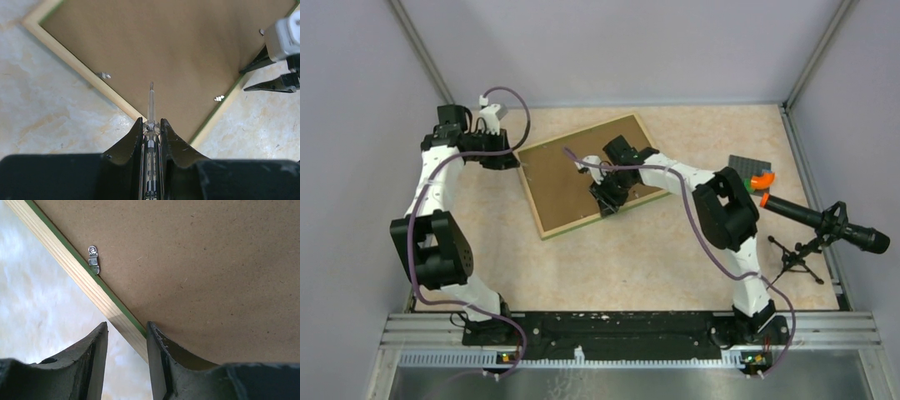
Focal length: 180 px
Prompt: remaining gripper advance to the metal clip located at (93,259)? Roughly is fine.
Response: 4 cm

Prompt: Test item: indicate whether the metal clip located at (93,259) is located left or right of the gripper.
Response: left

